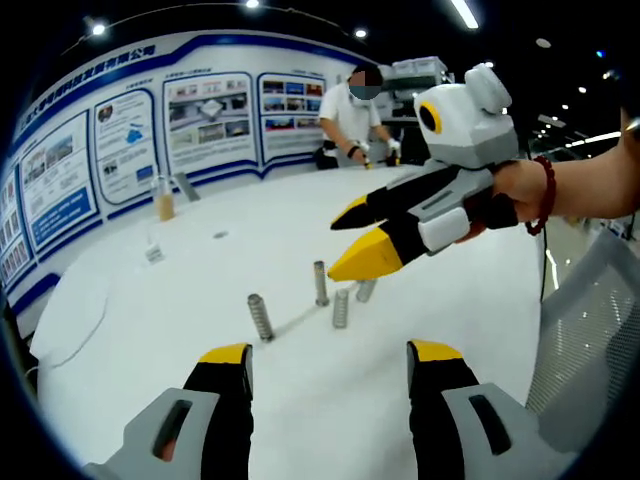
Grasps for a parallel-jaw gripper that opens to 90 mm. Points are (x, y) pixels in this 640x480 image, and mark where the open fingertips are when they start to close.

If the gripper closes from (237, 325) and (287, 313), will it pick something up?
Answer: Yes

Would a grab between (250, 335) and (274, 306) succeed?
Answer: Yes

